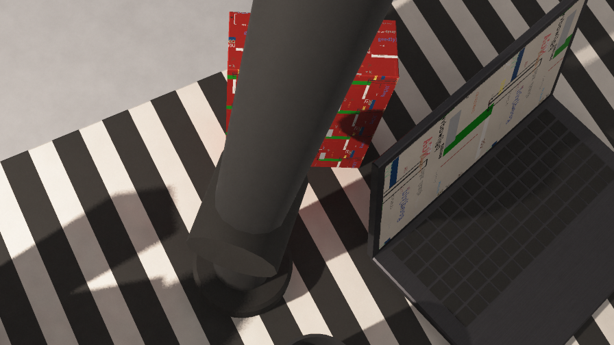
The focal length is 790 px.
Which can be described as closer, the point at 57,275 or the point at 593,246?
the point at 57,275

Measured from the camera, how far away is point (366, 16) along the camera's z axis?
1.045 feet

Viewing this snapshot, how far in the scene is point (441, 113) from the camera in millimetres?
706

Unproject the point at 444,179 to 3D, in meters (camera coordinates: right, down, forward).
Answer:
(0.147, 0.008, 0.841)

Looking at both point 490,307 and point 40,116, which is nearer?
point 490,307

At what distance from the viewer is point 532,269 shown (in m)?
0.853

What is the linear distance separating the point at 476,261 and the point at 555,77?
0.232 metres

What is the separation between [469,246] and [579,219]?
134mm

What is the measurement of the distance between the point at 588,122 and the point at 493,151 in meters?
0.135

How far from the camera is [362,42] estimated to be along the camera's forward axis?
34.5 centimetres

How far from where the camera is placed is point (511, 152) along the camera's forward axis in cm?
90.3

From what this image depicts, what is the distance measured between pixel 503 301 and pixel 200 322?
0.320 metres

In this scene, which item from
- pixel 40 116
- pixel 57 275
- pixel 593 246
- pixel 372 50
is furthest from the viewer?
pixel 40 116

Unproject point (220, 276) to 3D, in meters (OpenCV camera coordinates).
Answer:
(-0.085, 0.102, 0.775)

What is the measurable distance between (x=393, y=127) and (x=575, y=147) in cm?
21.3

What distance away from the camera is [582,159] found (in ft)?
2.983

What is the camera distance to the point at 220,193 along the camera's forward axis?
579 millimetres

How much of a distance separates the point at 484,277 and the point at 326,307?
0.567 ft

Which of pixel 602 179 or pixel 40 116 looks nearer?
pixel 602 179

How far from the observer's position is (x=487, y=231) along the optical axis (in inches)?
34.02

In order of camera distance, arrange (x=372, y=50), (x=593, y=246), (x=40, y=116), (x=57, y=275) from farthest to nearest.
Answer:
(x=40, y=116)
(x=593, y=246)
(x=57, y=275)
(x=372, y=50)

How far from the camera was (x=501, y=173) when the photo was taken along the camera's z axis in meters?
0.891

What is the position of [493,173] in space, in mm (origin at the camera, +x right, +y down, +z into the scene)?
(211, 1, 890)
